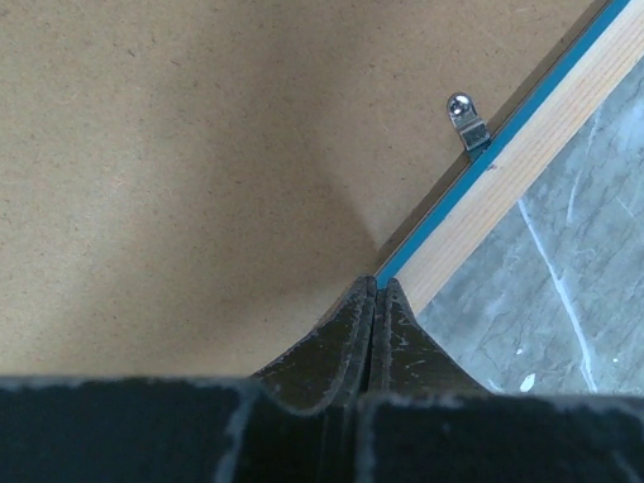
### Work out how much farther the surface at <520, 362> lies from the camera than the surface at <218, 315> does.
About 34mm

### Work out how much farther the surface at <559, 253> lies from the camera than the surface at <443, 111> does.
About 32mm

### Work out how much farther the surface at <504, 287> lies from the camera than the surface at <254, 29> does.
About 47mm

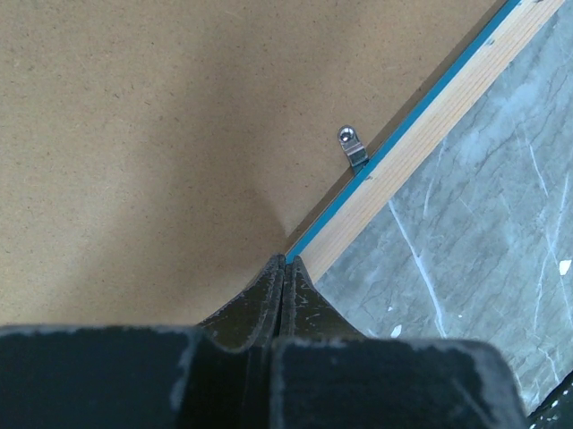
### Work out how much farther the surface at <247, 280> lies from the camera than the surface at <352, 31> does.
About 22mm

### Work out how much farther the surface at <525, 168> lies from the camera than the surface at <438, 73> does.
About 34mm

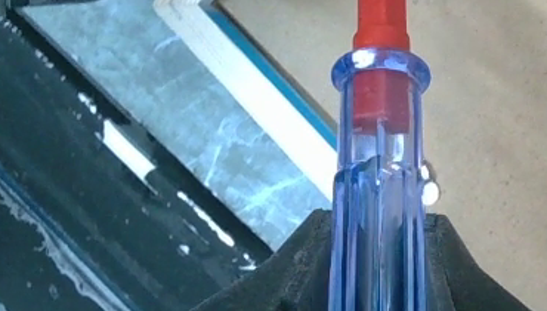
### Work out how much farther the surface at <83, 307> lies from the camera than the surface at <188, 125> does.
About 41mm

